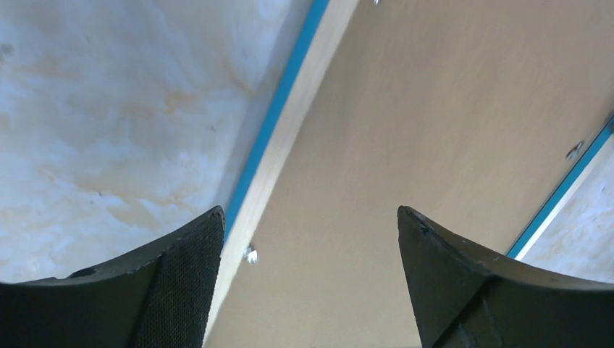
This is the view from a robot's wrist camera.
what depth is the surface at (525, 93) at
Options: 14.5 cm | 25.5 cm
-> 25.5 cm
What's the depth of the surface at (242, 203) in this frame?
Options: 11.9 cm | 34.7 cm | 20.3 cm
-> 20.3 cm
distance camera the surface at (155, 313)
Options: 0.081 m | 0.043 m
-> 0.081 m
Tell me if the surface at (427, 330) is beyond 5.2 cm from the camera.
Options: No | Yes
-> Yes
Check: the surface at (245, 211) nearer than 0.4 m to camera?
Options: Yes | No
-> Yes
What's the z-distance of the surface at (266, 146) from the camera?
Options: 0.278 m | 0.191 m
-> 0.191 m
